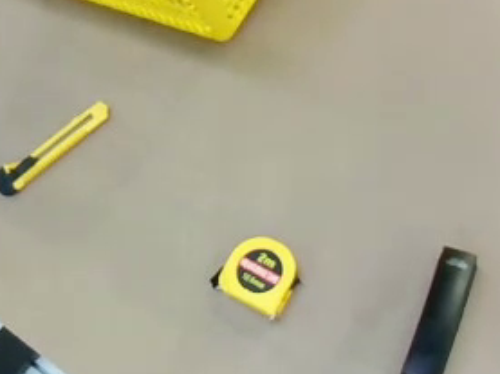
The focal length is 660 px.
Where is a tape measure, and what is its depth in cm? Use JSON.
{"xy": [260, 275], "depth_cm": 53.4}
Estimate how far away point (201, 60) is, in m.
0.662
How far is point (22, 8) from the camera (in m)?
0.785
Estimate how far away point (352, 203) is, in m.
0.555
